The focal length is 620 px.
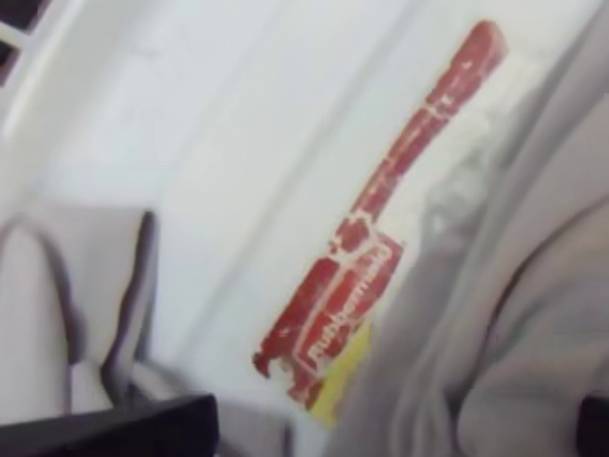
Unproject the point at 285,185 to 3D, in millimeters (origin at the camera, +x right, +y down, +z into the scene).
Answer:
(-6, -13, 181)

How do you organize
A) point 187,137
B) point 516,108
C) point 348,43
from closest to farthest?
point 516,108
point 348,43
point 187,137

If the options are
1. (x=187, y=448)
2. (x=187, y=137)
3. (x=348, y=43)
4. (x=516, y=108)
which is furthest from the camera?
(x=187, y=137)

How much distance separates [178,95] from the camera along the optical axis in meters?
0.200

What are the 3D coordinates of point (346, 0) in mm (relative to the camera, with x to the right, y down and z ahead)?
(11, -69, 178)

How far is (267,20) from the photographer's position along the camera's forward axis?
0.619 feet

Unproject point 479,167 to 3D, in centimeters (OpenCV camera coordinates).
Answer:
(4.5, -1.6, 15.7)

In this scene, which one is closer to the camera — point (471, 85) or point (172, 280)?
point (471, 85)

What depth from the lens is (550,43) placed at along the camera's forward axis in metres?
0.152

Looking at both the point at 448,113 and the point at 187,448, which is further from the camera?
the point at 448,113

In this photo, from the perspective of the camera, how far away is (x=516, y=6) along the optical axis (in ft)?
0.514

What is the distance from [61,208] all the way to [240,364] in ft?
0.299

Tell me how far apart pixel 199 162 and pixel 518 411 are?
0.125 metres

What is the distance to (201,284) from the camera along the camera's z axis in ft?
0.624

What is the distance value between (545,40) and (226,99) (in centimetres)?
9.8

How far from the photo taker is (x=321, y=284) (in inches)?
6.85

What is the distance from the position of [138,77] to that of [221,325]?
91mm

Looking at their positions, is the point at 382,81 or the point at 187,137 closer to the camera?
the point at 382,81

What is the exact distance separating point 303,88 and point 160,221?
0.063 m

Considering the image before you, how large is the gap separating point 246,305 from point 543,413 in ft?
0.322

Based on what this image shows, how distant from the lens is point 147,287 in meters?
0.197

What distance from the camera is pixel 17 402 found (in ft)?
0.643

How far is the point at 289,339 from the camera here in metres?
0.177
